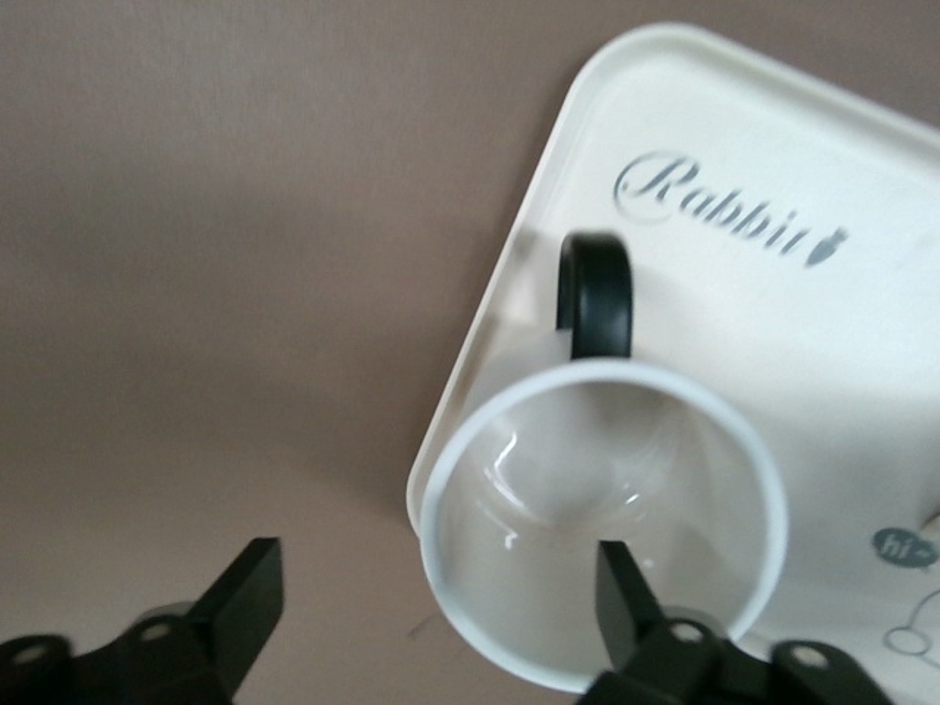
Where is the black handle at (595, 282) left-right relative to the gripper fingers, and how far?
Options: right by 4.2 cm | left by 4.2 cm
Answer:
right by 4.2 cm
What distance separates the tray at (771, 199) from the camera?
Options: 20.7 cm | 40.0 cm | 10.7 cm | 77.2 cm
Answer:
20.7 cm
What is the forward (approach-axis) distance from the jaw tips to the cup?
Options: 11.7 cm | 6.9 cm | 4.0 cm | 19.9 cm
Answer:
6.9 cm
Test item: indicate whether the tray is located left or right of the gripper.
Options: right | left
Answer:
right
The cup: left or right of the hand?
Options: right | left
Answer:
right
